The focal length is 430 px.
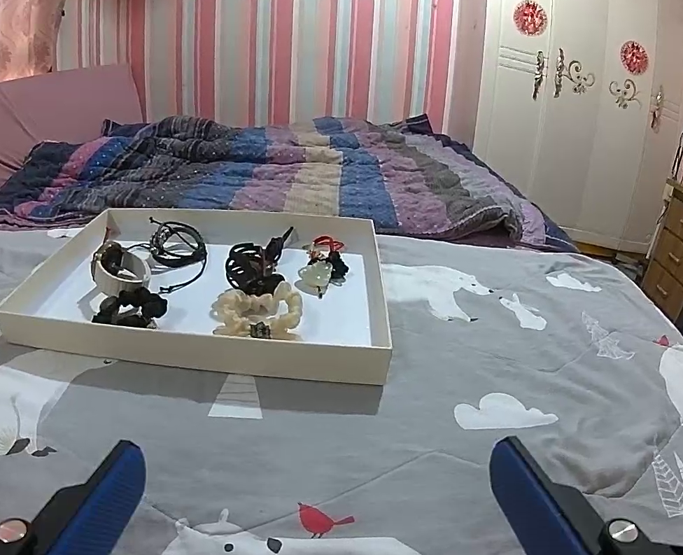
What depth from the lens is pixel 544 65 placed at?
208.2 cm

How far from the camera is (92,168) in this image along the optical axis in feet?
4.866

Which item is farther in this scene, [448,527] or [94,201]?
[94,201]

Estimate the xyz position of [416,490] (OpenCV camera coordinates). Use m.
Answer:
(0.045, 0.122, 0.224)

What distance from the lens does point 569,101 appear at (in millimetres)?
2170

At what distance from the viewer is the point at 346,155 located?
181.1 cm

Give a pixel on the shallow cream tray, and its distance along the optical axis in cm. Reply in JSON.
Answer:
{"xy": [202, 350], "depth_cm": 28.7}

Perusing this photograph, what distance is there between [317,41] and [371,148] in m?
1.131

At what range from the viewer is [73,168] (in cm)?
145.5

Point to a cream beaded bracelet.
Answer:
(259,309)

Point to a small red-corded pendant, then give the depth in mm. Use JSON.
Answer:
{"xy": [322, 269], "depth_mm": 420}

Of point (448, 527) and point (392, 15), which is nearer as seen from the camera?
point (448, 527)

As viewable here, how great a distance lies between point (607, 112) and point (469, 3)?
1076 mm

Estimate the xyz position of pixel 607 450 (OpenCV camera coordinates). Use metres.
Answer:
(0.195, 0.119, 0.251)

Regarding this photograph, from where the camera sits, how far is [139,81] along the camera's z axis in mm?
2658

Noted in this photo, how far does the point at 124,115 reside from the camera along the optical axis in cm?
249.1

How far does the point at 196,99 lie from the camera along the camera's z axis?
9.039 ft

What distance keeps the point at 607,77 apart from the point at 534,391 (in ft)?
8.757

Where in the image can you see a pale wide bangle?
(127, 275)

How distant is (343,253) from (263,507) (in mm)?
320

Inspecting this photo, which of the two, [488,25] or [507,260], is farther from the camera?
[488,25]
